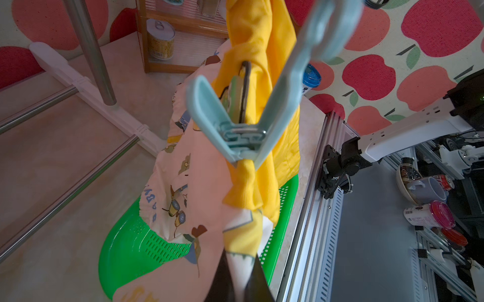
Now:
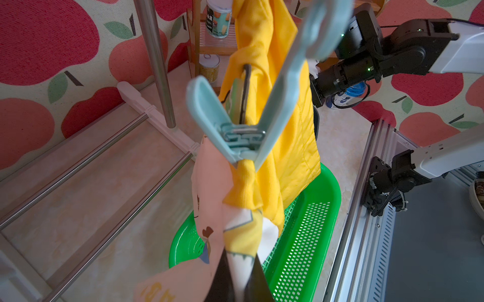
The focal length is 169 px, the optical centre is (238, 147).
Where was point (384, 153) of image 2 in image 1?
[335, 141]
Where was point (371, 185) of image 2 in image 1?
[324, 170]
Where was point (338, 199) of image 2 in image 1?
[295, 186]
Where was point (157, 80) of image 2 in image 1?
[79, 33]
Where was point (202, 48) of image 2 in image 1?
[149, 12]
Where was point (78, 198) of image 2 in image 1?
out of view
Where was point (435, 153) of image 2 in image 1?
[378, 140]
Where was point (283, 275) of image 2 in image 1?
hidden
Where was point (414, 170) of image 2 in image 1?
[360, 155]
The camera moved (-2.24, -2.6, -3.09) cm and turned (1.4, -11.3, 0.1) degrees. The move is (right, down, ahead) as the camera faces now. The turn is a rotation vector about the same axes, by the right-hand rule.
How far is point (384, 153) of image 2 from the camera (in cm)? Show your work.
In image 1: (335, 141)
Lens distortion: small
Without the rotation = (335, 141) rotated by (-1.4, 11.3, -0.1) degrees = (386, 144)
Parallax in y = 144 - 153 = -9 px, too small to triangulate
Depth by eye ~ 64.6 cm
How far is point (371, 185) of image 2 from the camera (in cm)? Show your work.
In image 1: (324, 170)
Lens distortion: small
Without the rotation = (324, 170) rotated by (-1.4, 11.3, -0.1) degrees = (372, 177)
Parallax in y = 177 - 185 = -8 px, too small to triangulate
Depth by eye ~ 55.1 cm
